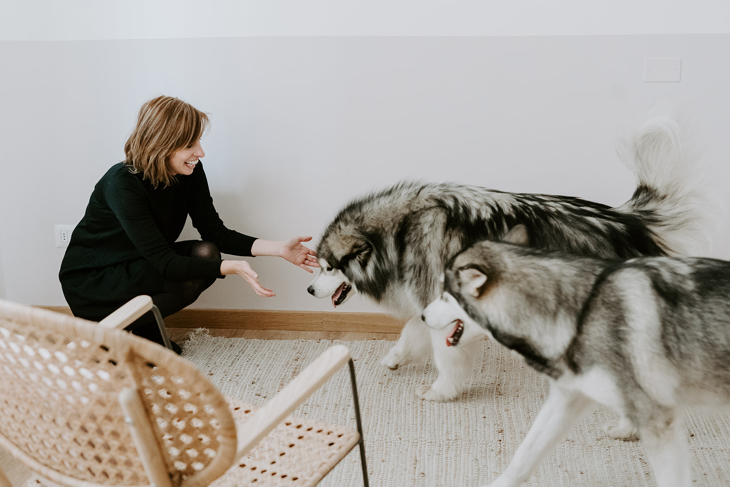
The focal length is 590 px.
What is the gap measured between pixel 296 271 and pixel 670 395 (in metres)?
1.61

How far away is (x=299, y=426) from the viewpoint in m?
1.19

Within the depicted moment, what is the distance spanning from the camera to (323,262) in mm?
1966

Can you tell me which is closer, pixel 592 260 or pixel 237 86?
pixel 592 260

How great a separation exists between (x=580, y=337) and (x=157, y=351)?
87cm

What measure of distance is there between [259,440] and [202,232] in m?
1.55

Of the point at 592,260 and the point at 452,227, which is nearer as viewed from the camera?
the point at 592,260

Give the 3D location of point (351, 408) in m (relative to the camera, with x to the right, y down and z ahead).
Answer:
(-0.04, 0.57, 2.02)

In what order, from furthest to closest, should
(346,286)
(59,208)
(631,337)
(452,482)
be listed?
1. (59,208)
2. (346,286)
3. (452,482)
4. (631,337)

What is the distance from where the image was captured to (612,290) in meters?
1.22

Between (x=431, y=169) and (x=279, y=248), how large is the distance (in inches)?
26.1

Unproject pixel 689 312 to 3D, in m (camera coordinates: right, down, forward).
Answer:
(0.65, 0.14, 1.18)

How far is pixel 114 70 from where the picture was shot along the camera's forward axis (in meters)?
2.35

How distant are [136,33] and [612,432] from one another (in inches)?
87.6

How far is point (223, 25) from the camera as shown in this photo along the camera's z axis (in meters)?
2.26

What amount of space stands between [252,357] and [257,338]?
175 mm

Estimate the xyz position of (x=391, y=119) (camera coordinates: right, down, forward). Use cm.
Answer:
(10, -48, 227)

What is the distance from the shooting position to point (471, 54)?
7.09 ft

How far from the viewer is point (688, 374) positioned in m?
1.18

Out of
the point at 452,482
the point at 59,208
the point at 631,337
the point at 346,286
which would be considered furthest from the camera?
the point at 59,208

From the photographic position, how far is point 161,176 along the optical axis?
6.63 feet

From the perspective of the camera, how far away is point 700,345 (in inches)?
45.8

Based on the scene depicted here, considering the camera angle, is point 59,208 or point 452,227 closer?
point 452,227
